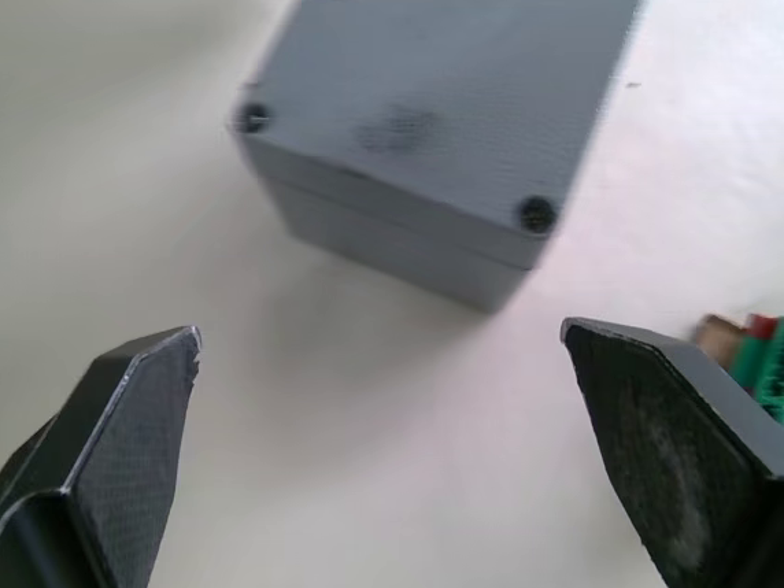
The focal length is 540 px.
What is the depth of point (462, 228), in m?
0.109
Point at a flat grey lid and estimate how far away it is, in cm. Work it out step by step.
Pixel: (455, 99)
Edge pixels: (298, 8), (597, 113)
Size in pixels = √((597 − 298)² + (113 − 8)²) = 317 px
Physical size ≈ 6.7 cm
Distance from the camera = focal length × physical size ÷ size in pixels = 540 × 6.7 ÷ 317 = 11.4 cm
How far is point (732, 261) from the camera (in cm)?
14.7
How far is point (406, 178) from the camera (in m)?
0.103
